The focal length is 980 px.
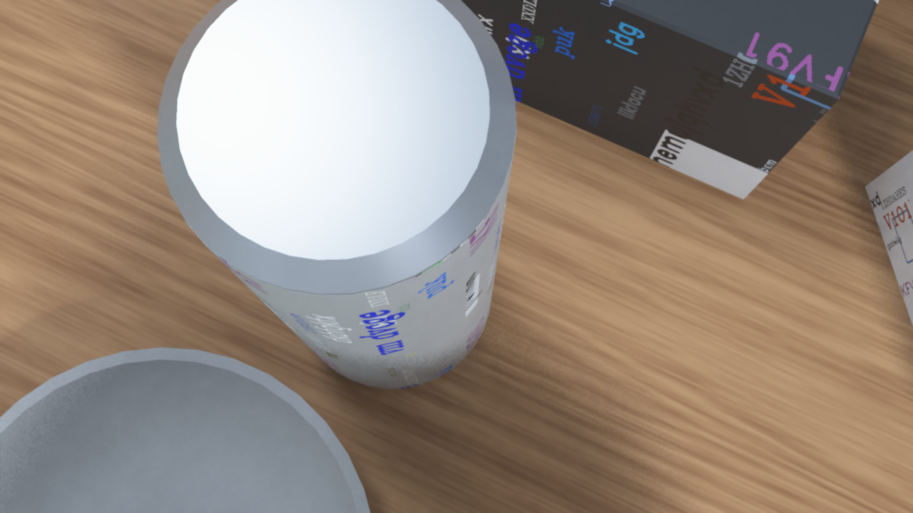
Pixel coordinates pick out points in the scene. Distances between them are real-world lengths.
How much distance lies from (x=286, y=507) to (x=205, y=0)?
150mm

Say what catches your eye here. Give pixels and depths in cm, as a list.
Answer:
- can (348,171): 13.9 cm

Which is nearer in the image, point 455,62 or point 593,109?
point 455,62

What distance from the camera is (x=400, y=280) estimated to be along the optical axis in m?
0.139

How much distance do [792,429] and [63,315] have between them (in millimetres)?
200

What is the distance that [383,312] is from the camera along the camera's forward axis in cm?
15.6

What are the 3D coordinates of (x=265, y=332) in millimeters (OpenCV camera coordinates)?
(-52, 21, 269)

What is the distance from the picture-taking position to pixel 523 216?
0.907ft

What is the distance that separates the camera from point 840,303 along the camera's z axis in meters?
0.270

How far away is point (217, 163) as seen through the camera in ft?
0.456

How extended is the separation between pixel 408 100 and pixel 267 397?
0.124 m

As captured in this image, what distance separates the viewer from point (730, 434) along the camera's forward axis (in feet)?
0.859

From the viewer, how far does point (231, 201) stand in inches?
5.42

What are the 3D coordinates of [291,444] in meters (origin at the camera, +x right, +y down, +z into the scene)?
(-0.042, 0.048, 0.248)

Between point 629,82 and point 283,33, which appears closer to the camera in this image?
point 283,33

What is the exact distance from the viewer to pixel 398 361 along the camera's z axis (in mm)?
211

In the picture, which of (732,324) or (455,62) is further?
(732,324)

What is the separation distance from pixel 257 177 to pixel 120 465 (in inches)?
5.79
